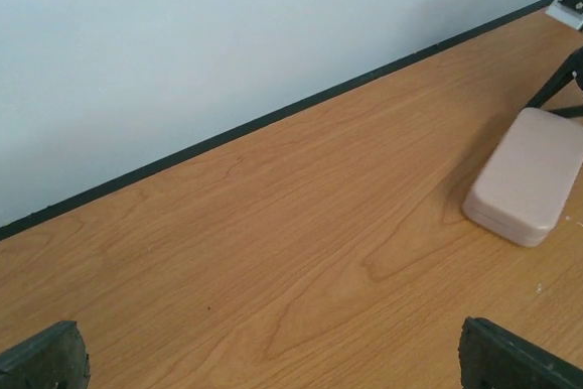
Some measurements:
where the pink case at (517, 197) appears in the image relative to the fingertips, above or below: above
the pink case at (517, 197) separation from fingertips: 32.3 cm
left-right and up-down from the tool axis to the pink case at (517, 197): right 21.1 cm and down 6.5 cm
